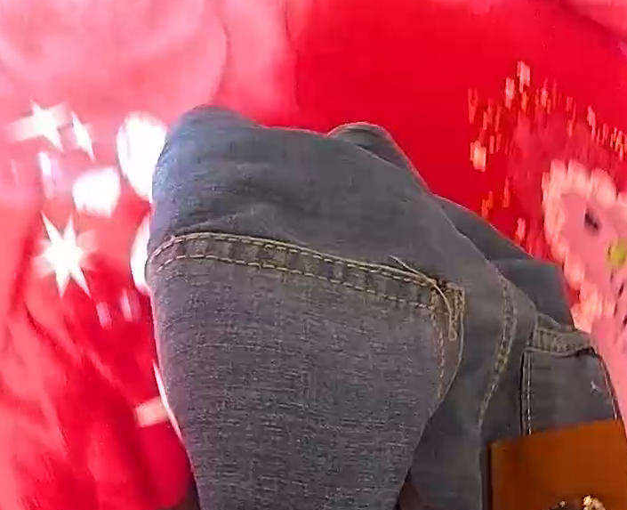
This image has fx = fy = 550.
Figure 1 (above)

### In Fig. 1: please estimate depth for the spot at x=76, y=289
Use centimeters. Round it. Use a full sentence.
The spot at x=76, y=289 is at a depth of 20 cm.

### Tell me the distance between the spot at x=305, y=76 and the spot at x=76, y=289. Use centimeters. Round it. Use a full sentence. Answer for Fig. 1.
Going straight from the spot at x=305, y=76 to the spot at x=76, y=289 covers 16 cm.

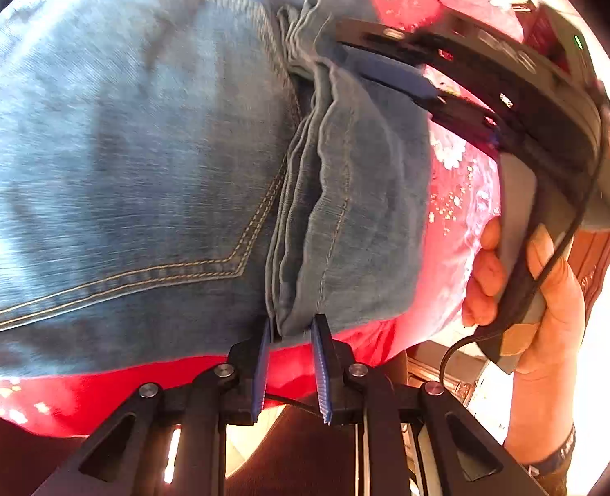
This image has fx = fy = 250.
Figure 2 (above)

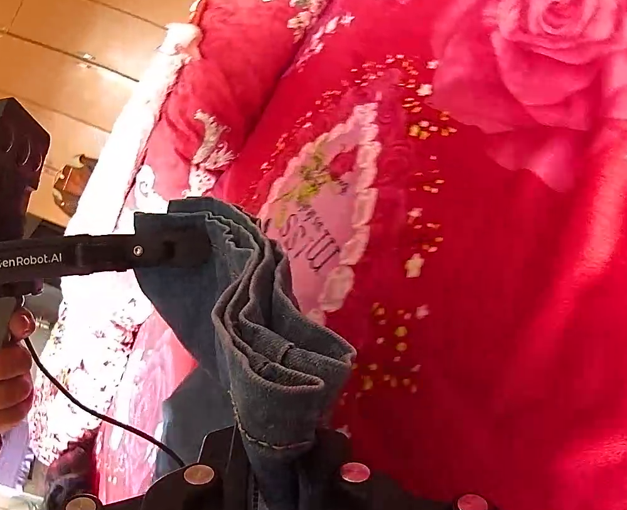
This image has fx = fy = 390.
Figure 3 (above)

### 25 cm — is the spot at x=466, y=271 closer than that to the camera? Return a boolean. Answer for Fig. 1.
True

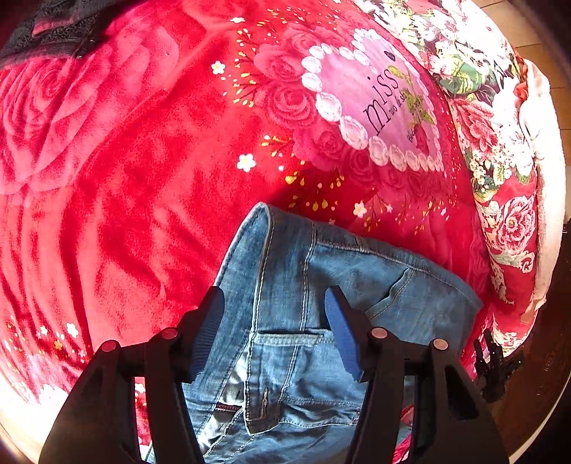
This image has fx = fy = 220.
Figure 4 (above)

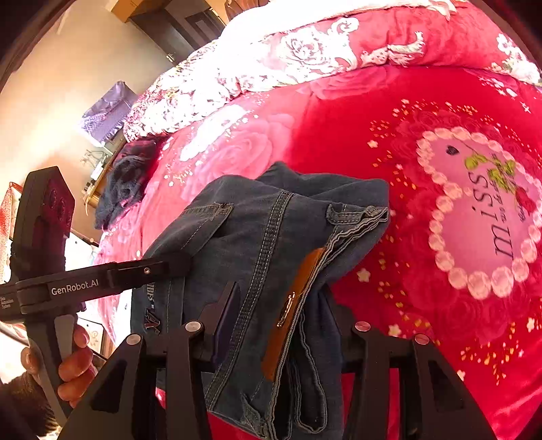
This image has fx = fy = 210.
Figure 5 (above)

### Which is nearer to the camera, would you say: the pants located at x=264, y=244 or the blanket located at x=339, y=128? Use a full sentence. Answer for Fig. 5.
Of the pants located at x=264, y=244 and the blanket located at x=339, y=128, nearest the camera position is the pants.

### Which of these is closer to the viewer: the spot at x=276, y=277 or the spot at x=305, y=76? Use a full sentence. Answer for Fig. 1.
Of the spot at x=276, y=277 and the spot at x=305, y=76, nearest the camera position is the spot at x=276, y=277.

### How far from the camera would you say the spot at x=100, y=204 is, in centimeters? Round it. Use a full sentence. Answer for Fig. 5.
Along the camera's viewing axis, the spot at x=100, y=204 is 63 cm out.

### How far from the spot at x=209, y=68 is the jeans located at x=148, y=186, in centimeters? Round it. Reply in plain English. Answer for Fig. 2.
Straight-line distance, the jeans located at x=148, y=186 to the spot at x=209, y=68: 6 cm.

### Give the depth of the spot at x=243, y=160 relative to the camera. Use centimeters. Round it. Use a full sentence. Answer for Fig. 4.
From where the picture was taken, the spot at x=243, y=160 is about 14 cm away.

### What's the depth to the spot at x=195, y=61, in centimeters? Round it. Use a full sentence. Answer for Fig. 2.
Along the camera's viewing axis, the spot at x=195, y=61 is 8 cm out.

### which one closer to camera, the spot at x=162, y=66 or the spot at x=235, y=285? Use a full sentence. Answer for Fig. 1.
Between the spot at x=162, y=66 and the spot at x=235, y=285, the one closer to the camera is the spot at x=235, y=285.

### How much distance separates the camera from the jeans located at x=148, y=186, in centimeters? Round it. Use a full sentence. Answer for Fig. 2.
The camera sees the jeans located at x=148, y=186 at a depth of 8 cm.

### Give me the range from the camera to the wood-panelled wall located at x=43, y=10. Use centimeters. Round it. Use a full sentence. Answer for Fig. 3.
From the lens, the wood-panelled wall located at x=43, y=10 is about 174 cm away.

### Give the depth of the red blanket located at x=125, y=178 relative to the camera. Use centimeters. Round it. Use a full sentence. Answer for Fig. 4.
The distance between the camera and the red blanket located at x=125, y=178 comes out to 12 cm.

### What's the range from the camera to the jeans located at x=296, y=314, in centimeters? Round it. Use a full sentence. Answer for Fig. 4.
In camera coordinates, the jeans located at x=296, y=314 have a depth of 15 cm.

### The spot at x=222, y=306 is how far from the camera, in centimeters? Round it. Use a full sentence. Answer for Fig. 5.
The distance between the lens and the spot at x=222, y=306 is 9 cm.

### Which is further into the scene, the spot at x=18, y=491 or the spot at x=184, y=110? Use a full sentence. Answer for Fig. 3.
Out of the spot at x=18, y=491 and the spot at x=184, y=110, the one further from the camera is the spot at x=18, y=491.

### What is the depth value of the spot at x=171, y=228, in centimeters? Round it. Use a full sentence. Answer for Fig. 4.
The spot at x=171, y=228 lies at roughly 13 cm from the camera.

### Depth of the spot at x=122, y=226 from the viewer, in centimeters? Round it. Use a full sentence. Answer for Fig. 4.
Along the camera's viewing axis, the spot at x=122, y=226 is 12 cm out.

